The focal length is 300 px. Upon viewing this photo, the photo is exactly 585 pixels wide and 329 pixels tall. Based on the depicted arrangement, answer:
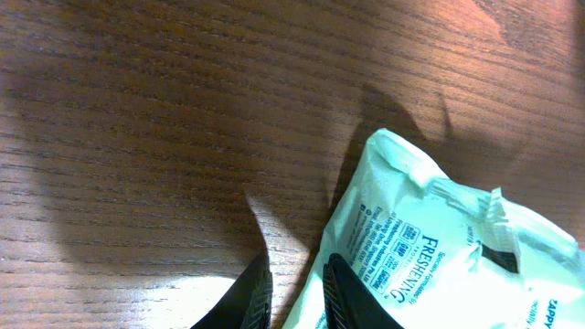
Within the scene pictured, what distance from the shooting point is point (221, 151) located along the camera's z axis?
7.8cm

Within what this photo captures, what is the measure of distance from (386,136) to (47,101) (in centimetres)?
8.6

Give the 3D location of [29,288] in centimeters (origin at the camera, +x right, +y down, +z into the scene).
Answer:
(-6.7, 3.1, 7.5)

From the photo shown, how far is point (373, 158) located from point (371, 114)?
0.013 metres

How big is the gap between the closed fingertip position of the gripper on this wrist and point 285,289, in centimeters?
1.2

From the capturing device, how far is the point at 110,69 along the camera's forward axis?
0.210 ft

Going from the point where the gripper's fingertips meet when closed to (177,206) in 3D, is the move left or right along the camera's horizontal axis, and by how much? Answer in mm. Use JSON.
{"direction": "left", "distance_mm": 30}

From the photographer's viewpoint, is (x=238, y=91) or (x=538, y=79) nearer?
(x=238, y=91)

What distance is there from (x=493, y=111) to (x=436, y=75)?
0.031 m

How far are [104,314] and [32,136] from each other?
5.3 centimetres

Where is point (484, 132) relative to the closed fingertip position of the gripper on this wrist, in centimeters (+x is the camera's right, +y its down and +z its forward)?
(7.0, -4.6, 1.2)

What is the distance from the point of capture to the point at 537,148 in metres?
0.120

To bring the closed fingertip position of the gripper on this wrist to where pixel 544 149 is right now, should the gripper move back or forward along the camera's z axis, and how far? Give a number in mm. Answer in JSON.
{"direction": "forward", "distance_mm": 26}

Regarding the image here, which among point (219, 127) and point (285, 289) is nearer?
point (219, 127)

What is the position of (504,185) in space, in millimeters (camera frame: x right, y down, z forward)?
(86, 8, 121)

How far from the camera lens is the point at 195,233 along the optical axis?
84mm

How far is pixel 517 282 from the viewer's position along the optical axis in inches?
3.34

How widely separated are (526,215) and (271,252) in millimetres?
81

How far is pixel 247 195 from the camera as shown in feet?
0.279

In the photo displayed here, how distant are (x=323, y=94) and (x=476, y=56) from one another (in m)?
0.054

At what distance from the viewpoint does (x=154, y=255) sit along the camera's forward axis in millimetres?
83

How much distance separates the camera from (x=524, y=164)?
12.1cm

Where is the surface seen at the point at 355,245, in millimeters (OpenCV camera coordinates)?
(18, 24, 89)

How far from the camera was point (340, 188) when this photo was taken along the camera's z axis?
9.5cm
